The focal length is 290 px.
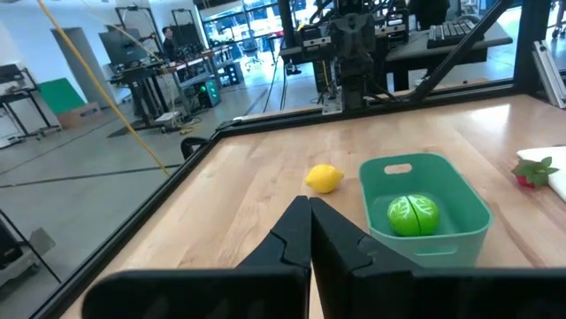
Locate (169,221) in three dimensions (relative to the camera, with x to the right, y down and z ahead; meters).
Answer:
(-0.185, 0.094, 0.456)

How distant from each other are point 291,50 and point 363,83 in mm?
556

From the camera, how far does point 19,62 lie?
4.60m

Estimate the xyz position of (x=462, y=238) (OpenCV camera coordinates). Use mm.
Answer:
(148, 64, 237)

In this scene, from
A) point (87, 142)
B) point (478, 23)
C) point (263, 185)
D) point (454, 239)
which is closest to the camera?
point (454, 239)

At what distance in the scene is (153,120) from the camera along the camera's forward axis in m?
3.99

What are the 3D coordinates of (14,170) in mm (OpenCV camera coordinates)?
(-3621, 111, 3792)

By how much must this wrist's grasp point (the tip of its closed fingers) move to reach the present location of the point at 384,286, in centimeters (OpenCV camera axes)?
(0.6, 0.1, -6.4)

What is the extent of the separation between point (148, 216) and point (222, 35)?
4.75 meters

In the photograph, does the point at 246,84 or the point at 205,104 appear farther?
the point at 246,84

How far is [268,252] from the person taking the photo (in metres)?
0.07

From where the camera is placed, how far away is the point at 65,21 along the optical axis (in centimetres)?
449.8

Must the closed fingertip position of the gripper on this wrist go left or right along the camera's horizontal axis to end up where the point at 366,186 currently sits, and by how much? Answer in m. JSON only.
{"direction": "right", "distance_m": 0.097}

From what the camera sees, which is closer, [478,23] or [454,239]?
[454,239]

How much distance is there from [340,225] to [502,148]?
485mm

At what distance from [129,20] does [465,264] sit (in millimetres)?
5169

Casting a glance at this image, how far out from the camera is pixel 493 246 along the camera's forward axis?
0.940 ft

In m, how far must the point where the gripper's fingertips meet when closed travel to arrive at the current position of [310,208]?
0.01

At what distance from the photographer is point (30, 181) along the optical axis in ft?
10.77

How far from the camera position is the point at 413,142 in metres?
0.52

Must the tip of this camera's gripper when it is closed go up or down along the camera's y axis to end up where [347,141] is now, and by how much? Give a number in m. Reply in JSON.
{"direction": "up", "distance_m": 0.062}

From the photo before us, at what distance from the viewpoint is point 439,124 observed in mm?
565

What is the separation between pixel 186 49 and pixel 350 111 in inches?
162.99

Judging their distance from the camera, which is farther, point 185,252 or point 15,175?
point 15,175

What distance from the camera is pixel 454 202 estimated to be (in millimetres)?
319

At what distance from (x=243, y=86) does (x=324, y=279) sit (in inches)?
206.47

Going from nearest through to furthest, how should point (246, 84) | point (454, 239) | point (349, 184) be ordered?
1. point (454, 239)
2. point (349, 184)
3. point (246, 84)
